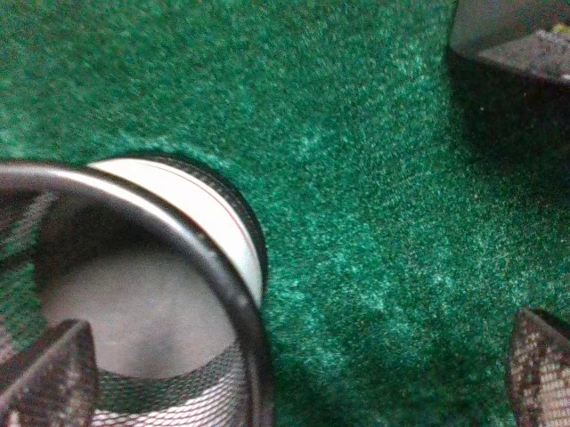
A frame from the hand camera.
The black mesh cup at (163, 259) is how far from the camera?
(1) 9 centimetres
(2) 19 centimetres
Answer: 2
